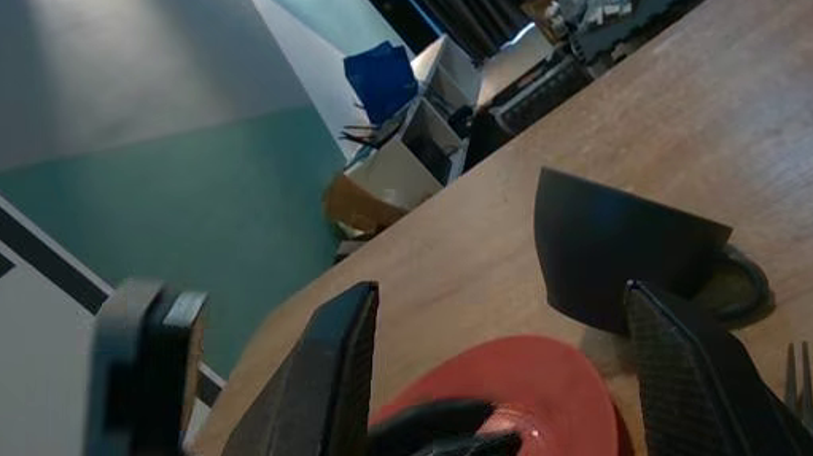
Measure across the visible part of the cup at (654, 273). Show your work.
True span ≈ 10.2 cm
Opposite edges: (534, 236), (764, 307)
Span in the image = √((764 − 534)² + (307 − 236)²) = 241 px
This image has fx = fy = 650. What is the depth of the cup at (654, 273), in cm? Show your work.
Depth = focal length × true span / span in the image = 650 × 10.2 / 241 = 27.5 cm
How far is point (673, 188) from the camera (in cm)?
38.5
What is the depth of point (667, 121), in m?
0.453
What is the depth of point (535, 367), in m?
0.322
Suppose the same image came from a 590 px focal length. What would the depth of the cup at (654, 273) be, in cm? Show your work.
Depth = focal length × true span / span in the image = 590 × 10.2 / 241 = 25.0 cm
